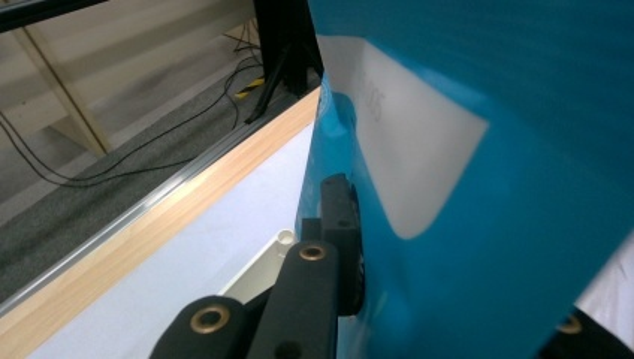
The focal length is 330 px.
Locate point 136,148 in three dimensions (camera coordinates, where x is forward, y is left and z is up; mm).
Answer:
(1470, 822, 140)

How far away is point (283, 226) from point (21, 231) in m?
1.29

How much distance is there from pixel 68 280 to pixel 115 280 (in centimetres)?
6.2

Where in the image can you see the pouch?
[479, 180]

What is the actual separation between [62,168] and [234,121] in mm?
756

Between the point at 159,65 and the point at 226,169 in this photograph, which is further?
the point at 159,65

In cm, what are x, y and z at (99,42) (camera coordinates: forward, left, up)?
(122.7, 83.2, 52.3)

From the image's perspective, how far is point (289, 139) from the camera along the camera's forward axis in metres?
0.55

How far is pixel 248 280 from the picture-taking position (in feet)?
1.04

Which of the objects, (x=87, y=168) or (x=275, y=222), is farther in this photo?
(x=87, y=168)

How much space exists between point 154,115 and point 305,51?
822 millimetres

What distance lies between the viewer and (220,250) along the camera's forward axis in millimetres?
409

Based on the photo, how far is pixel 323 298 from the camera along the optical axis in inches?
2.41

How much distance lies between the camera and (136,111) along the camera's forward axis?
1.64 meters

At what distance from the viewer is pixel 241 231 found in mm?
428

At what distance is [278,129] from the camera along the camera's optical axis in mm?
583

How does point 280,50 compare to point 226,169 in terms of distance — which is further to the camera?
point 280,50

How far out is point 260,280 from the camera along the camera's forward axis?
0.33 metres
